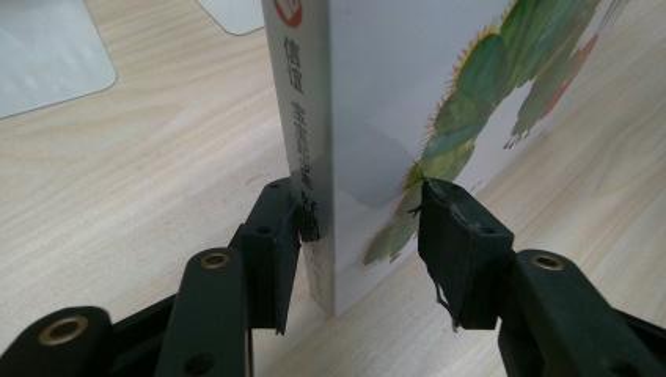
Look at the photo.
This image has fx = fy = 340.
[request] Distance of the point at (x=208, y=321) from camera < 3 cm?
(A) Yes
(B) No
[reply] B
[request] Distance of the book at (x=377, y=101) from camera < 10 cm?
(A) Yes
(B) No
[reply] A
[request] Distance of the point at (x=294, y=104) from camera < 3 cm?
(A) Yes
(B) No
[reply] B
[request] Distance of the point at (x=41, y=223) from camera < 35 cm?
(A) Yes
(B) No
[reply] A
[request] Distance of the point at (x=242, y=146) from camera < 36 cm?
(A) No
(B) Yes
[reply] B
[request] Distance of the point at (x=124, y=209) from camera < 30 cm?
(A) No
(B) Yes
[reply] B
